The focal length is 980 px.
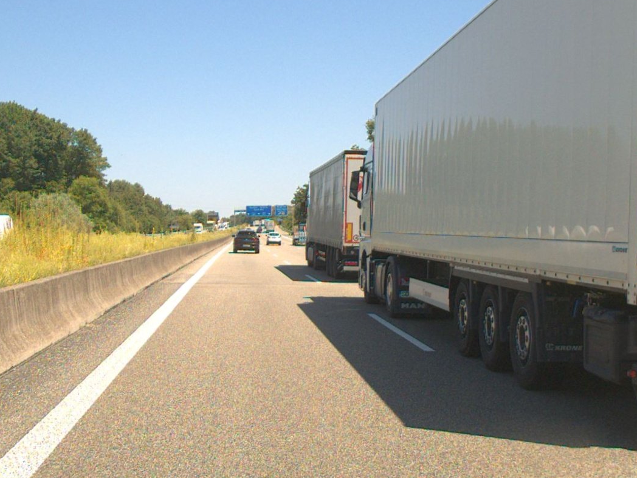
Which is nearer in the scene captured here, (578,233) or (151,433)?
(151,433)

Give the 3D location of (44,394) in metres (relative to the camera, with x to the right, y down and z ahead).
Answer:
(-2.57, 1.39, 9.09)

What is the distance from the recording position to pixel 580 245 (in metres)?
8.42

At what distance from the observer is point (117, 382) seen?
9.99m

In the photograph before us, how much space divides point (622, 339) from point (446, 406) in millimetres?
1591

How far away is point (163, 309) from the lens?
62.7ft

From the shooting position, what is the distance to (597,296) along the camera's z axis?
8409 millimetres

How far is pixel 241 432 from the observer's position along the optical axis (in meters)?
7.46

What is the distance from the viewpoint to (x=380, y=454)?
6877mm

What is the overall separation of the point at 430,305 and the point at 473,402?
765 centimetres

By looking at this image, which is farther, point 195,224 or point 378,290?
point 195,224

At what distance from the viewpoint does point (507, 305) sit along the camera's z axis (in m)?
11.0

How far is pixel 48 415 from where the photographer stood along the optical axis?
810 centimetres

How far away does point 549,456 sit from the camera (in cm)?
690

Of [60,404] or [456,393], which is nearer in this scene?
[60,404]

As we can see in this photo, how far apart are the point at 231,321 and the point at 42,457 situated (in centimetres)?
1030

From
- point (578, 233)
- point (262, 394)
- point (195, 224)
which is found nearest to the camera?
point (578, 233)

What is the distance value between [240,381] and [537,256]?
3185mm

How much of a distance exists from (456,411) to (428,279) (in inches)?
306

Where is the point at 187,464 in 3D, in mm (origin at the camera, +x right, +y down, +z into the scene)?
(-874, 1430, 6523)

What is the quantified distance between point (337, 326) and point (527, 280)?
6.41 m

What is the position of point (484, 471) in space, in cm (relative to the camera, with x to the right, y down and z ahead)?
(107, 144, 645)

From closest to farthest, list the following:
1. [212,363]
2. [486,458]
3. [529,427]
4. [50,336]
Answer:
[486,458] < [529,427] < [212,363] < [50,336]
